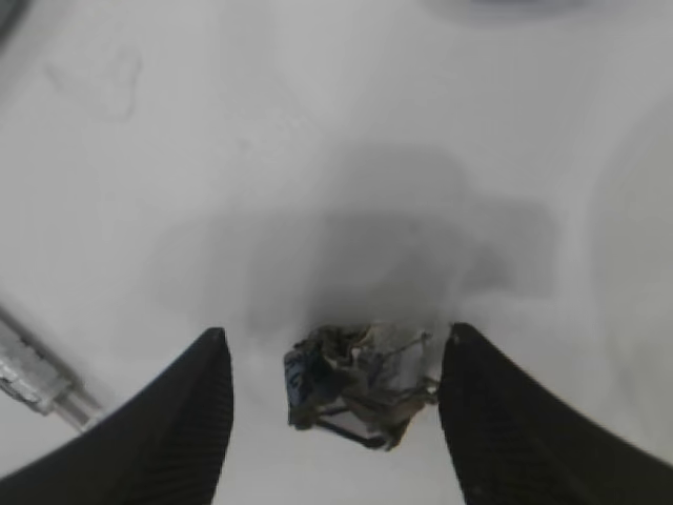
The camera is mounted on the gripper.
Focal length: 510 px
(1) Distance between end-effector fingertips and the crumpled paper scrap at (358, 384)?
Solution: 0.012m.
